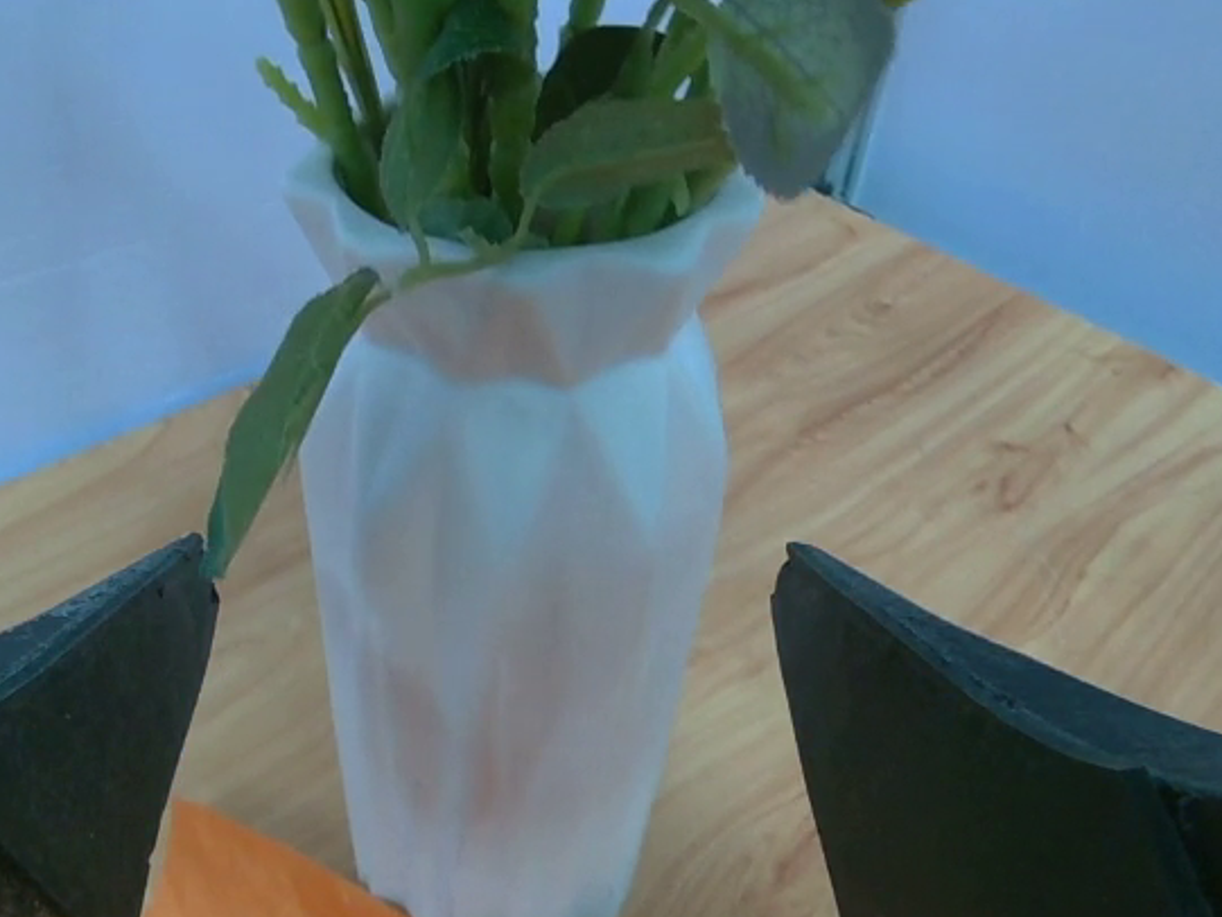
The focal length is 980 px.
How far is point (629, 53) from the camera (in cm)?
12.1
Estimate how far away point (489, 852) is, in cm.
21.1
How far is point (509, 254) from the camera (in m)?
0.13
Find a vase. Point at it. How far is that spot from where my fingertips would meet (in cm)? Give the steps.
Where the fingertips would meet: at (496, 565), depth ~ 14.9 cm
Vase: at (518, 439), depth ~ 14.4 cm
Ahead = object depth - fingertip depth = 14.4 - 14.9 = -0.5 cm
Right of the fingertips ~ 0.3 cm
Down from the fingertips ~ -1.9 cm
Distance = sqrt(ahead**2 + right**2 + down**2) = sqrt((-0.5)**2 + 0.3**2 + (-1.9)**2) = 2.0 cm
